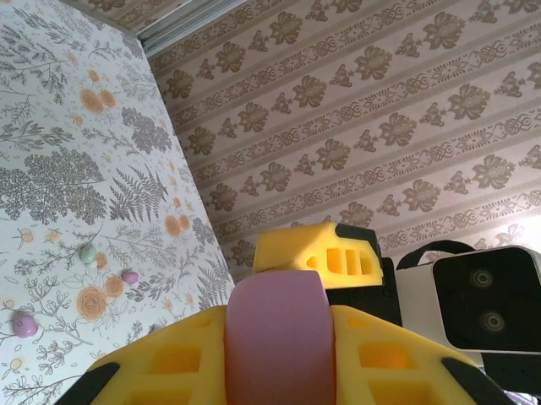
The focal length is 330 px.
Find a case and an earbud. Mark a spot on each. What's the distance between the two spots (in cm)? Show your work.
Case: at (276, 346), depth ≈ 7.2 cm
Earbud: at (129, 276), depth ≈ 44.4 cm
Difference in the image plane ≈ 20.7 cm
Depth difference = 44.4 - 7.2 = 37.2 cm
Straight-line distance = √(difference in the image plane² + depth difference²) = √(20.7² + 37.2²) = 42.6 cm
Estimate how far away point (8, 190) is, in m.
0.34
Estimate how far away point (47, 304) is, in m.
0.34
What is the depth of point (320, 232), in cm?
12.6
